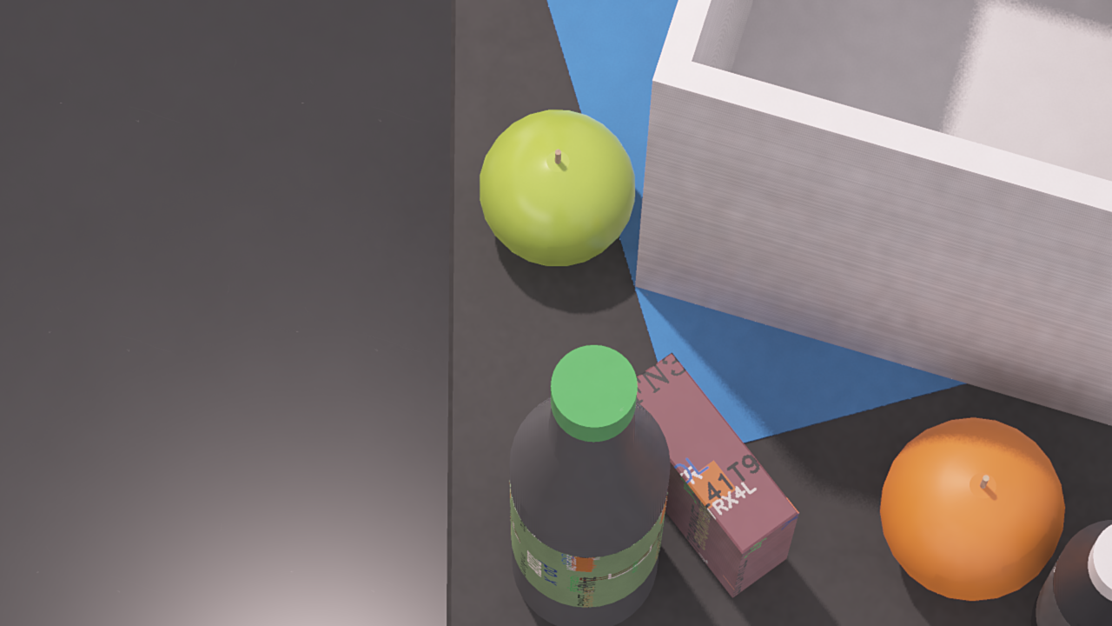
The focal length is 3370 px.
Input: what is distance of the box seen at column 716, row 482 to the camera
Output: 1.32 metres
Input: Which is closest to the camera between the bottle seen at column 588, row 494 and pixel column 434, row 353?
Output: the bottle seen at column 588, row 494
Input: Tell me the depth offset from pixel column 1092, row 527 to pixel column 23, row 289.
Output: 0.94 metres
Input: Find the distance between pixel column 15, row 252 and the camera.
Output: 2.26 metres
Input: Where along the depth axis is pixel column 912, row 569, counting from the camera?
Output: 1.34 metres
